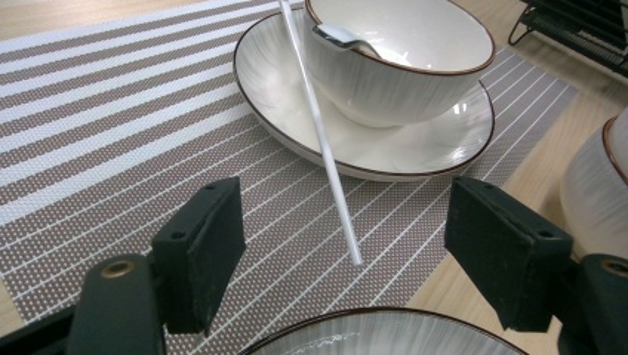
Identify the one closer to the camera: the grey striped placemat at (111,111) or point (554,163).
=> The grey striped placemat at (111,111), it seems.
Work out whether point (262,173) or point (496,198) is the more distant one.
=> The more distant is point (262,173).
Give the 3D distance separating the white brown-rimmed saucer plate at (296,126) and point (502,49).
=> Approximately 291 millimeters.
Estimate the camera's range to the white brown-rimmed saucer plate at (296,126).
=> 211 millimeters or so.
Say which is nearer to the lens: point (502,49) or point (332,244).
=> Point (332,244) is in front.
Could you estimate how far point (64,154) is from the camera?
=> Depth: 175 millimeters.
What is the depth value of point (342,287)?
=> About 158 millimeters.
